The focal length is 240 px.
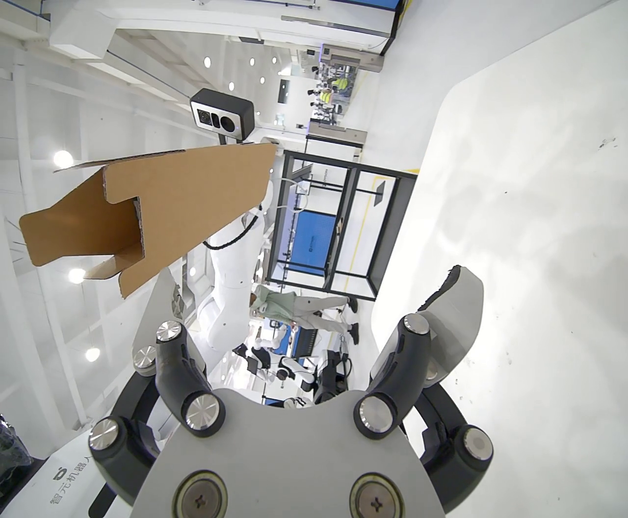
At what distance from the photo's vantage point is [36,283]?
2.72m

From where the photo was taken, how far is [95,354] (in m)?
3.57

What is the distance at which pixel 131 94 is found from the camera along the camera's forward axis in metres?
3.38

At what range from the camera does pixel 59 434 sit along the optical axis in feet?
9.85

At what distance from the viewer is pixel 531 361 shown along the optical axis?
207 mm

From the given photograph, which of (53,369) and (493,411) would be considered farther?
(53,369)

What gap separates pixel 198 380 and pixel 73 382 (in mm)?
4721

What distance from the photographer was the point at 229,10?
9.142ft

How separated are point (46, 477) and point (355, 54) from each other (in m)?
5.42

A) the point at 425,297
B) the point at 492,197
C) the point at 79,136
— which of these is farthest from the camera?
the point at 79,136

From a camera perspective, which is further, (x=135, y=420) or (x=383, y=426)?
(x=135, y=420)

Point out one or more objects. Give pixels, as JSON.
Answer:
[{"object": "carton", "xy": [147, 210]}]

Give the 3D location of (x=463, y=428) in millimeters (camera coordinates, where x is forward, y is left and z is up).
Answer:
(71, -55, -55)

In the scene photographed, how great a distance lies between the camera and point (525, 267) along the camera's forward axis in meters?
0.23

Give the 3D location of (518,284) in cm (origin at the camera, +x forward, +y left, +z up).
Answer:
(23.7, -24.3, -2.8)

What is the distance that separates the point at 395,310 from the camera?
1.778 ft

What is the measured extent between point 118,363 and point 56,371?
1.01 m

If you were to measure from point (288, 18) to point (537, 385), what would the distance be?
14.499 feet
